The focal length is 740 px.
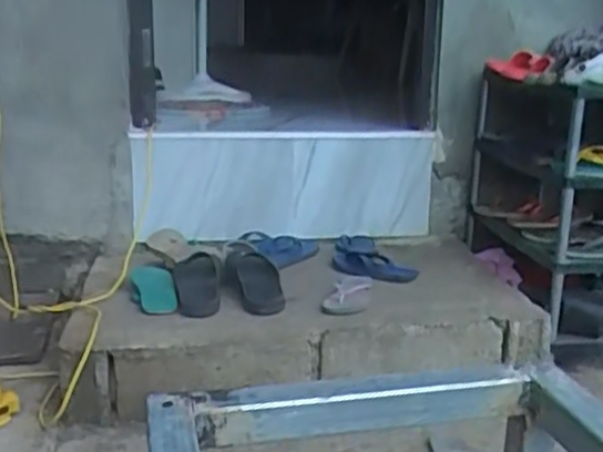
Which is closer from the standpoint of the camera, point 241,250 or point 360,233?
point 241,250

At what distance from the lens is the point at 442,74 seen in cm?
188.0

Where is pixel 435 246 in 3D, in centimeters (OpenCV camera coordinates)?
(36.1, 5.5, 200.9)

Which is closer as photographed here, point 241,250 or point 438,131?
point 241,250

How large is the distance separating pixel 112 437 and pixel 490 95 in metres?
1.216

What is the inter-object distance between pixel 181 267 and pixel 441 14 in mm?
856

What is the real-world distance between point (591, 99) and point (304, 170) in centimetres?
74.2

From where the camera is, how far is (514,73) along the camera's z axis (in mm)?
1805

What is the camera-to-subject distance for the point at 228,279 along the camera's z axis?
5.460 feet

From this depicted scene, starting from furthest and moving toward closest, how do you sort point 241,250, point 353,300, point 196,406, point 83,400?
point 241,250
point 353,300
point 83,400
point 196,406

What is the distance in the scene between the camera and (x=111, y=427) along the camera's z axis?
4.621 feet

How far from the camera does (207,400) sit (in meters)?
0.340

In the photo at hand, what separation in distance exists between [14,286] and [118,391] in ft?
2.019

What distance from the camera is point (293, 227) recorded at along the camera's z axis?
1955 mm

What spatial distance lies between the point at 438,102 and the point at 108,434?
3.729ft

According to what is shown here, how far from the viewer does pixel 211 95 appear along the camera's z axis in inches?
93.02

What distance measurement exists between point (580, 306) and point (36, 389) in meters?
1.171

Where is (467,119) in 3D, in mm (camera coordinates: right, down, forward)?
(427, -275, 1914)

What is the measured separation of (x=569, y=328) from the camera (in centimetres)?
163.1

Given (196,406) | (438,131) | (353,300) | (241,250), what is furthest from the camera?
(438,131)

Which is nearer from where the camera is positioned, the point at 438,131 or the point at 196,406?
the point at 196,406

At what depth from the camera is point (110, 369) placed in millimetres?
1410

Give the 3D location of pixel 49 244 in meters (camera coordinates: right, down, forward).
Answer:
(-0.628, 0.045, 1.858)
